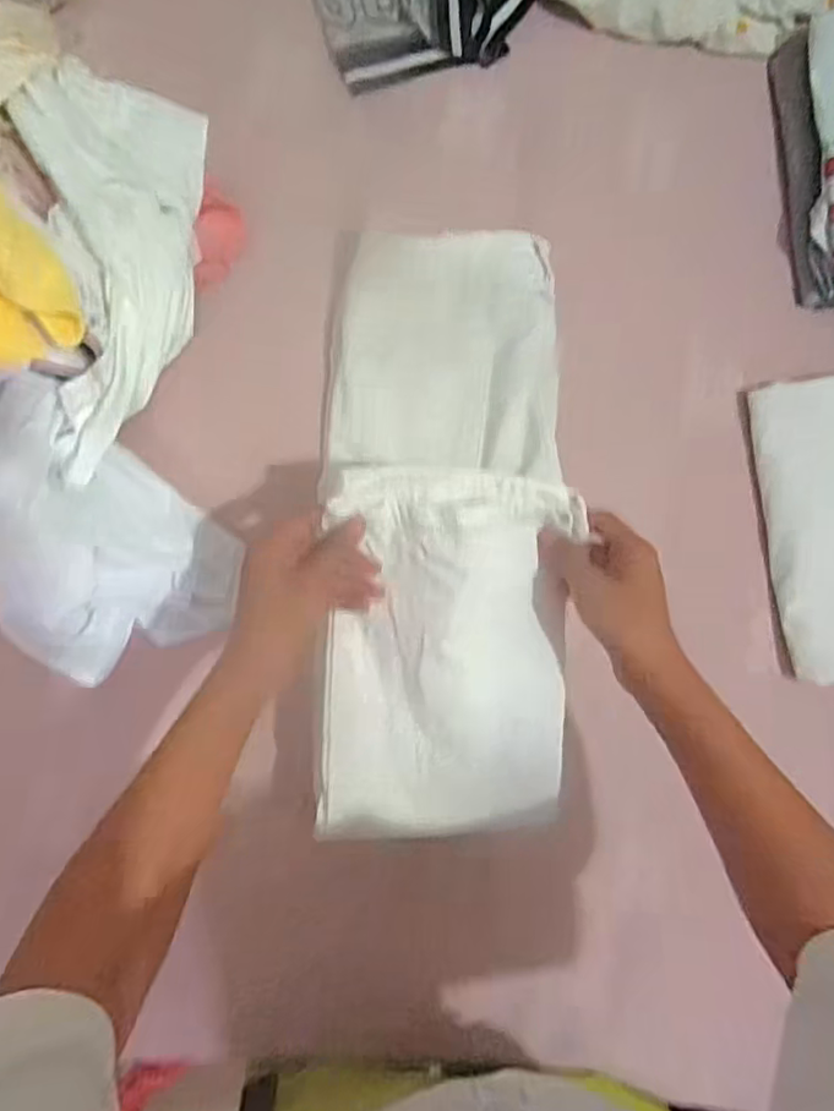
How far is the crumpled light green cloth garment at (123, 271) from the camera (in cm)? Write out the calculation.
Endpoints: (37, 74), (91, 476)
Physical size: about 34.1 cm
Size in the image = sqrt((91 - 37)^2 + (476 - 74)^2) = 406 px
Focal length: about 700 px
Distance from the camera = focal length * physical size / size in the image = 700 * 34.1 / 406 = 58.8 cm
